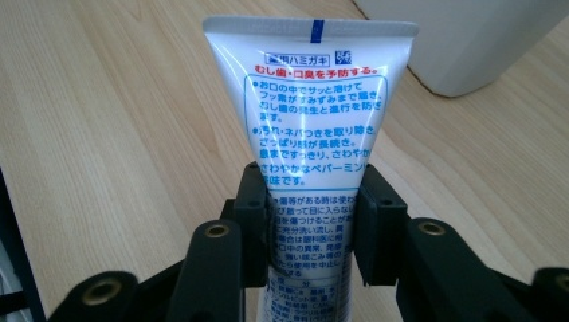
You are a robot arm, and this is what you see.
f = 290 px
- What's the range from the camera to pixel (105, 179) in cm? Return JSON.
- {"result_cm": 18.5}
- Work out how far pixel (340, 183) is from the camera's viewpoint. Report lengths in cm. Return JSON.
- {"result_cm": 8.0}
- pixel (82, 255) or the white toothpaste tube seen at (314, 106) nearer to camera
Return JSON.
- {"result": "white toothpaste tube seen at (314, 106)"}
